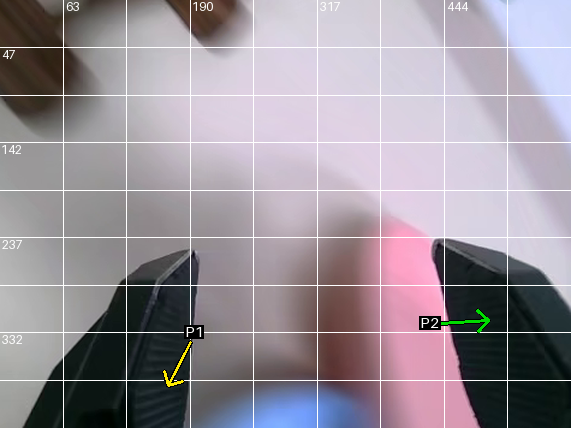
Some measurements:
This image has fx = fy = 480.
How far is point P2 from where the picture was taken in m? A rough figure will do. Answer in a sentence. The distance from the camera to point P2 is 0.08 m.
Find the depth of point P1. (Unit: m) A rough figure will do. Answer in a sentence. Point P1 has a depth from the camera of 0.07 m.
